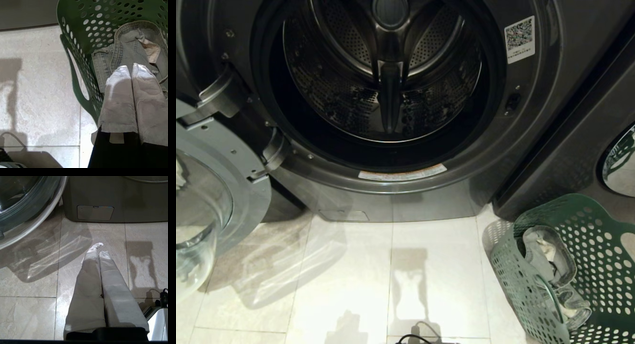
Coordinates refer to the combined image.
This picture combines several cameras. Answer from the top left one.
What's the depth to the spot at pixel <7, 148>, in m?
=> 0.707 meters
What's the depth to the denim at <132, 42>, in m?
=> 0.655 meters
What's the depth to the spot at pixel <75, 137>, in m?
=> 0.686 meters
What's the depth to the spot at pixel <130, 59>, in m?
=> 0.611 meters
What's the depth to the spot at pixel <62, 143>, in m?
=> 0.687 meters
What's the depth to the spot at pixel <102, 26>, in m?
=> 0.623 meters
